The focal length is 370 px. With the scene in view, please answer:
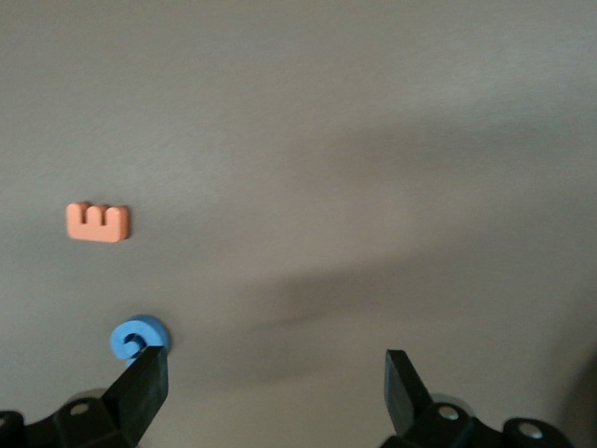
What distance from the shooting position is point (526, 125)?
19.2cm

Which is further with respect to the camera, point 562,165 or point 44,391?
point 44,391

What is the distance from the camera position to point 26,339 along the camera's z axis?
0.23 meters

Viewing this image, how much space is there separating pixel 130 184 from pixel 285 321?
0.390 ft

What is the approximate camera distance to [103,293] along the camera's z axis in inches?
8.81

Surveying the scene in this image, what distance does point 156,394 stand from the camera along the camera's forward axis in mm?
140

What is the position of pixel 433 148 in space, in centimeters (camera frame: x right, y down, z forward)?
(7.2, -4.0, 19.7)

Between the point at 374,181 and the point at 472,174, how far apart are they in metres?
0.05

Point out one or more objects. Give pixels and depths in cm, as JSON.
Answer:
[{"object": "blue letter", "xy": [139, 338], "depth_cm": 22.4}]

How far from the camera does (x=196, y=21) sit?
0.19 meters

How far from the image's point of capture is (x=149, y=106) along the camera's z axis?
0.20 meters

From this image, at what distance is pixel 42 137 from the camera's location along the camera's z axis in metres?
0.21

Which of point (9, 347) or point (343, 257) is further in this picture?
point (9, 347)

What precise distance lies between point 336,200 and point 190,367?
13.7 centimetres

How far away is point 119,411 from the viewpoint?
0.372 feet

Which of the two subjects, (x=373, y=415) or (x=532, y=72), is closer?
(x=532, y=72)

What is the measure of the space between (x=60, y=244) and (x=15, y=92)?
0.09 meters

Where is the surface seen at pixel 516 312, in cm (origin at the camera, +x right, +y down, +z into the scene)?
(12.5, 5.0, 20.9)
